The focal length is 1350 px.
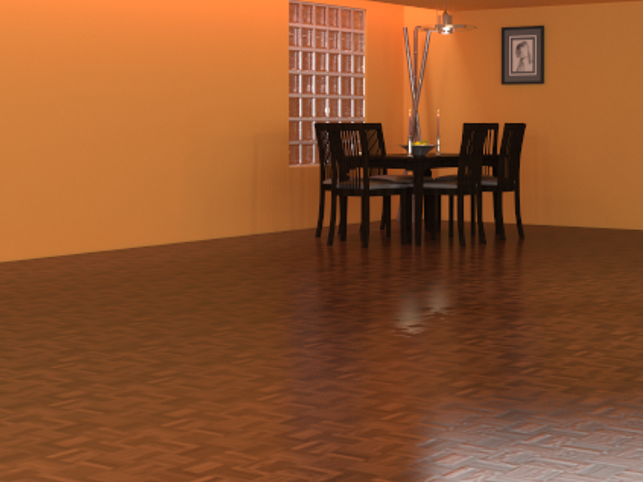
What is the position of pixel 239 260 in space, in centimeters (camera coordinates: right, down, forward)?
(-48, 11, 784)

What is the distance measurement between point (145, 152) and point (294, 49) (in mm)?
1848

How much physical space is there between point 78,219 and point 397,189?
2.11m

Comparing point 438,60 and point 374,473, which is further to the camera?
point 438,60

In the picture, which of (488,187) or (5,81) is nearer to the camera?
(5,81)

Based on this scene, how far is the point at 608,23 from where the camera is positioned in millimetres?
10290

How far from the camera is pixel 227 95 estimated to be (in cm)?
934

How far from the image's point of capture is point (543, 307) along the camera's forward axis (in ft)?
19.5

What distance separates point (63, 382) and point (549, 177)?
705cm

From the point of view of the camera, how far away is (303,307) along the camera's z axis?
5.88m

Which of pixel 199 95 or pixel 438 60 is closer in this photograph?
pixel 199 95

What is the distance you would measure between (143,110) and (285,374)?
4.59 metres

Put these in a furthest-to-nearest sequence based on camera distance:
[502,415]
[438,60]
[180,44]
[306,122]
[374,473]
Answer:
[438,60] → [306,122] → [180,44] → [502,415] → [374,473]

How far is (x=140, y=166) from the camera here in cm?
862

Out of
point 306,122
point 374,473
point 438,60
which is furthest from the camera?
point 438,60

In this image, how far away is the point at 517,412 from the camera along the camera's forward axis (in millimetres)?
3809

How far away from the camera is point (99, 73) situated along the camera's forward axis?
825 centimetres

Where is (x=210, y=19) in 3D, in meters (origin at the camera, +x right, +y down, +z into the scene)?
(-0.76, -1.52, 9.13)

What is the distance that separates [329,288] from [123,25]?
2743mm

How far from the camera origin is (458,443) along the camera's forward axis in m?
3.44

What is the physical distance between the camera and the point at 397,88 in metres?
11.2

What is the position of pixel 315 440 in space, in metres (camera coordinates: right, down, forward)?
(-0.02, 0.50, 3.45)

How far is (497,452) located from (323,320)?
2216mm
